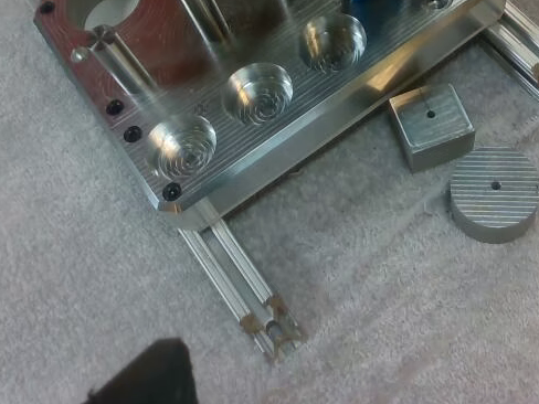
Which side of the round disc do I nudge, left or right, so it ends up farther from the middle of the image?
=> Left
If y grows downward from the top of the photo, does the round disc have a smaller y than the square block at pixel (432, 128)?
=> No
For a grab at the centre of this view, which way should the robot correct to get the square block at pixel (432, 128), left or right?
=> Right
